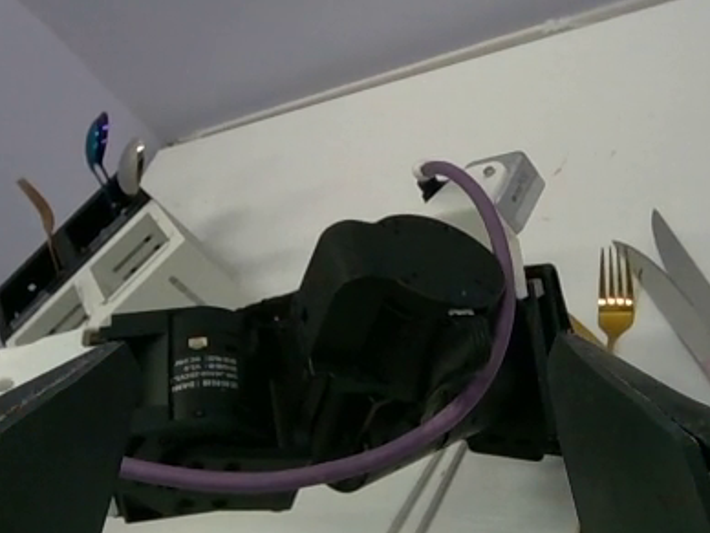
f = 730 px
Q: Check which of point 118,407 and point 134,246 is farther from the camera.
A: Point 134,246.
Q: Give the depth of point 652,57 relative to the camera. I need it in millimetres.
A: Roughly 613 mm.
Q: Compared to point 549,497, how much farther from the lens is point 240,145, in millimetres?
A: Roughly 506 mm.
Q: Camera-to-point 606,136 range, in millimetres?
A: Roughly 585 mm.
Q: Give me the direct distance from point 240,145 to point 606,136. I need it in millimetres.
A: Roughly 499 mm.
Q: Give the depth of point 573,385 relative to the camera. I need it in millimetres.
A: Roughly 132 mm.
